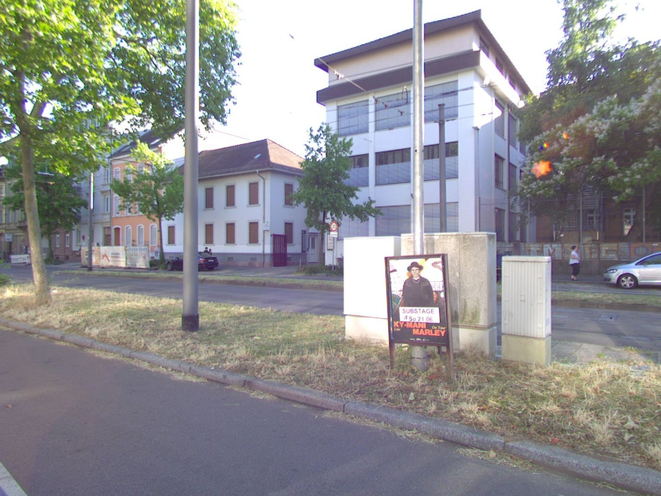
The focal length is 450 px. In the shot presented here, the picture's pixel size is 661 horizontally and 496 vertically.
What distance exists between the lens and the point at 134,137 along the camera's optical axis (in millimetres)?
11322

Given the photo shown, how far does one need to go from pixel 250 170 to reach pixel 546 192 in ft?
75.0

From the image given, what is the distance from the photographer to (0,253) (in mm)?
57849

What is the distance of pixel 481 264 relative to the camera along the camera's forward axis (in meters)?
5.27

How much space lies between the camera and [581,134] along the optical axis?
73.2 ft

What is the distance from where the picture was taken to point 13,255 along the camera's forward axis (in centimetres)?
6577

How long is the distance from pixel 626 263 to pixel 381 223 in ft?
49.4

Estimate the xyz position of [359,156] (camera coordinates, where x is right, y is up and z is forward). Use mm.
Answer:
(2080, 6377, 32271)

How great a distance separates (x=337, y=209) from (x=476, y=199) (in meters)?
8.58

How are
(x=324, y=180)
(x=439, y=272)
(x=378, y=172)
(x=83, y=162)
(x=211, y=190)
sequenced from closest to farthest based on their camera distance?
(x=439, y=272) → (x=83, y=162) → (x=324, y=180) → (x=378, y=172) → (x=211, y=190)

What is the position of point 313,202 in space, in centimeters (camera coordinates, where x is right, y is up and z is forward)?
(-97, 249, 2520)

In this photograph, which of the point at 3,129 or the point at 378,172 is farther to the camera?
the point at 378,172

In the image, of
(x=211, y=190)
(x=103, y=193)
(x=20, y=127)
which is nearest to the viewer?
(x=20, y=127)

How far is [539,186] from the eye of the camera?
23.8m

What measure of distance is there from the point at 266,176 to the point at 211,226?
7803 mm

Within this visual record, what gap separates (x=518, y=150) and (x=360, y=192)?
17166 mm

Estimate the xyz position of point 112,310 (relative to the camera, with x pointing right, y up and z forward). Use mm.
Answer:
(-4474, -1239, 9238)

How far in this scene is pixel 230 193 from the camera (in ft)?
129

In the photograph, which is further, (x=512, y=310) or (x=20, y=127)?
(x=20, y=127)

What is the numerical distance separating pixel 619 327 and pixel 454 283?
6455 millimetres

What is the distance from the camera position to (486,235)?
5259mm

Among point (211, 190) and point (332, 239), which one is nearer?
point (332, 239)

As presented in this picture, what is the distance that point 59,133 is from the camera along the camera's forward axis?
371 inches
